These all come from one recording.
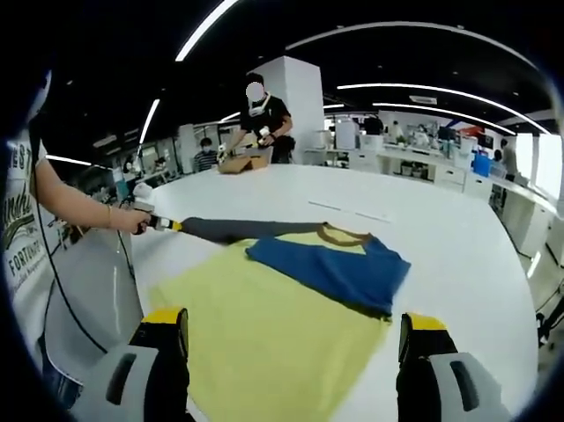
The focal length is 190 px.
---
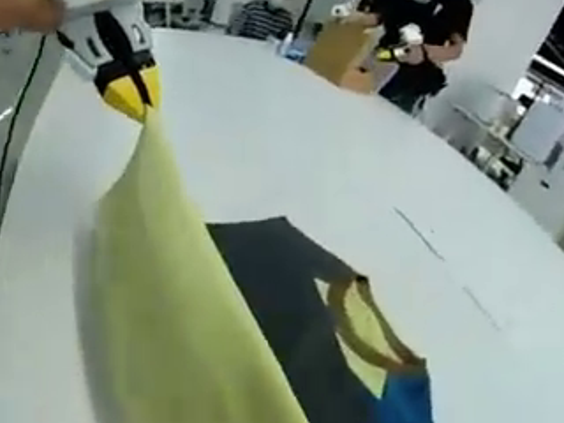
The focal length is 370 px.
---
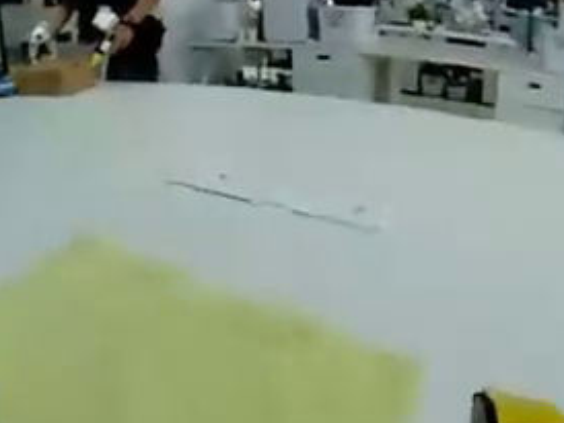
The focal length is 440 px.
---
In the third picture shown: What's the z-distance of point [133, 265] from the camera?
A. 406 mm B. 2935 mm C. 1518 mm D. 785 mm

A. 406 mm

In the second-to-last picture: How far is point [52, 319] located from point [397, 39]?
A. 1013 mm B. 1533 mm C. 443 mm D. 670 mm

B. 1533 mm

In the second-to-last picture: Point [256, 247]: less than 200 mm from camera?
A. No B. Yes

A. No

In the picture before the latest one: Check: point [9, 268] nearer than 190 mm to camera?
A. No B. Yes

A. No

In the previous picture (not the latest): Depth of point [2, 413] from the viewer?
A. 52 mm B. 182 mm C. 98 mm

B. 182 mm

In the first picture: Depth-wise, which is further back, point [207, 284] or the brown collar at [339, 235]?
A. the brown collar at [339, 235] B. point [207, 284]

A. the brown collar at [339, 235]

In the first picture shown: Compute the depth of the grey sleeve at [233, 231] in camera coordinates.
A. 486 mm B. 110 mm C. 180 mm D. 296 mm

A. 486 mm

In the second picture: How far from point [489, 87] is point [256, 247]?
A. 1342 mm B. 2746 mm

B. 2746 mm

